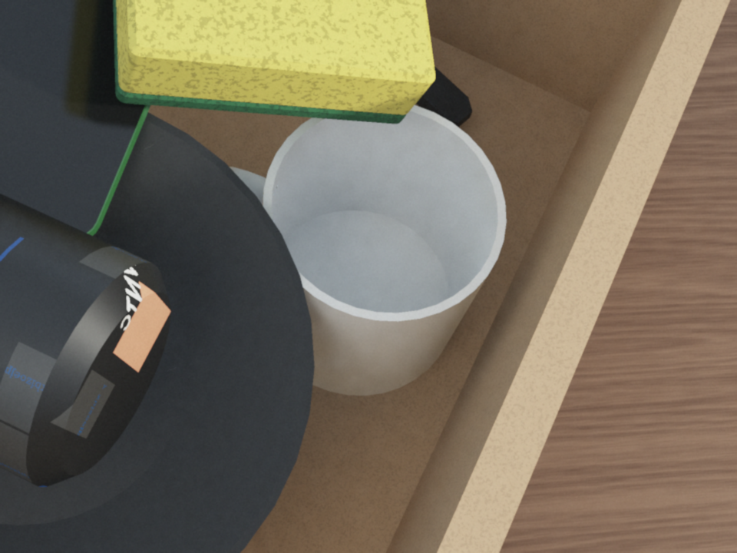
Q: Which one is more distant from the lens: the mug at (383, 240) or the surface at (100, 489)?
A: the mug at (383, 240)
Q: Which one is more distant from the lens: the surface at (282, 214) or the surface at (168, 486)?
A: the surface at (282, 214)
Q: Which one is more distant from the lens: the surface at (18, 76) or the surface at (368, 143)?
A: the surface at (368, 143)
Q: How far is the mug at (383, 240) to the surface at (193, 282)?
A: about 12.2 centimetres
